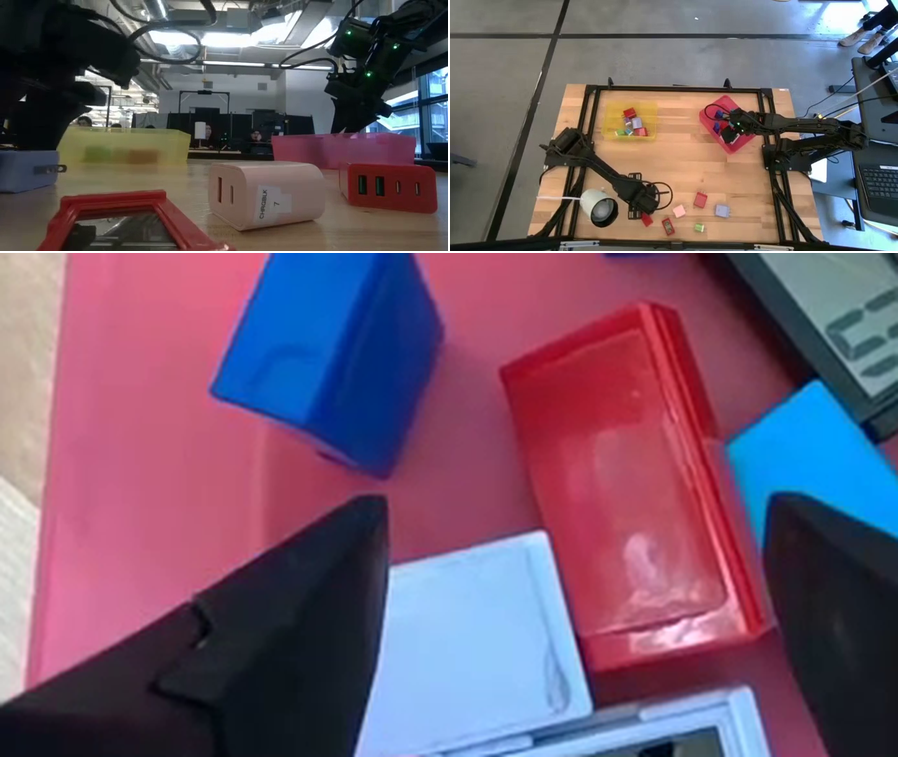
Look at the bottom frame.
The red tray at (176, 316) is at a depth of 19.1 cm.
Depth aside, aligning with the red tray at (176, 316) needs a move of 8.6 cm to the left and 0.4 cm up.
